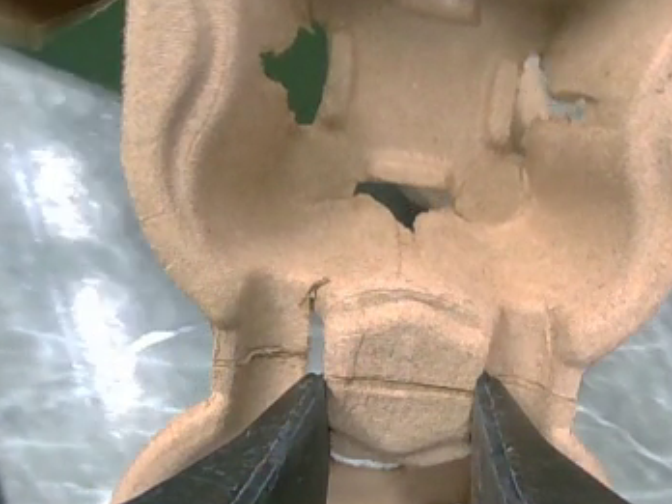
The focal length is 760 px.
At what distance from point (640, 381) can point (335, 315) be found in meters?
0.41

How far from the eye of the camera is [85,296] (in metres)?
0.52

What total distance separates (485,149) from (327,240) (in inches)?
1.65

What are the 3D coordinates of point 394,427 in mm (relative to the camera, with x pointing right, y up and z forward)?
(10, -28, 121)

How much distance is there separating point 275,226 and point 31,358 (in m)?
0.41

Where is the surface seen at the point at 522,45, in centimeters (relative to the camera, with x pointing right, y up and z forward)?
(3.9, 4.4, 15.9)

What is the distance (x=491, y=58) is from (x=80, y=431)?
413 mm

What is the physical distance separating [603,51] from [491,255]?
0.04 meters

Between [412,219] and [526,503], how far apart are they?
90mm

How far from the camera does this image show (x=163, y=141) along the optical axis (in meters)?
0.13

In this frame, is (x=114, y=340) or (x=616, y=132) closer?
(x=616, y=132)

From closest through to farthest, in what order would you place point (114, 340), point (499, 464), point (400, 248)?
point (499, 464)
point (400, 248)
point (114, 340)

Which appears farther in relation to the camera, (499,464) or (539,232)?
(539,232)

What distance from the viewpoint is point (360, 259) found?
14.7cm

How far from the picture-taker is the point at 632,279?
0.13 m

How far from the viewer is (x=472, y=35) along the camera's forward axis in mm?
160

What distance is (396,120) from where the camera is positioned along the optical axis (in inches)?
6.50

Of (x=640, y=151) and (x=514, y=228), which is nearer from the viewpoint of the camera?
(x=640, y=151)

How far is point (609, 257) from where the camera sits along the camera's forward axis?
13.9cm

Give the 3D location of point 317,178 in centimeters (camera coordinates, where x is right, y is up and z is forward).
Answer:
(-0.3, 1.5, 16.1)

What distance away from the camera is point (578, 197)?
5.77 inches

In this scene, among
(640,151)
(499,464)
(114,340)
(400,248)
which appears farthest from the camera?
(114,340)

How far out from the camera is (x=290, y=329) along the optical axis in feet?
0.47
